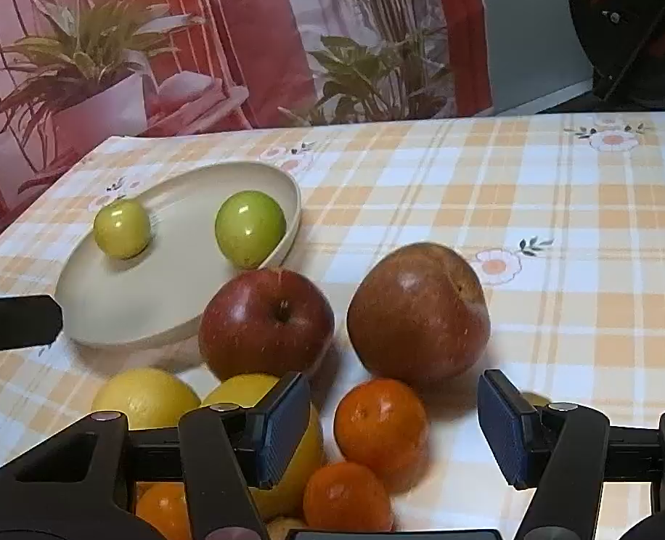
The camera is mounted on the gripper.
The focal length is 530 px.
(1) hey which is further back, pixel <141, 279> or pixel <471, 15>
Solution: Between pixel <141, 279> and pixel <471, 15>, the object deeper in the scene is pixel <471, 15>.
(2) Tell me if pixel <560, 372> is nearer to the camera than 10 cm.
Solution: nope
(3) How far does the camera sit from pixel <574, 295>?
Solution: From the lens, pixel <574, 295> is about 26.3 cm away.
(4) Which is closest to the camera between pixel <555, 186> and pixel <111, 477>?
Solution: Of pixel <555, 186> and pixel <111, 477>, nearest the camera position is pixel <111, 477>.
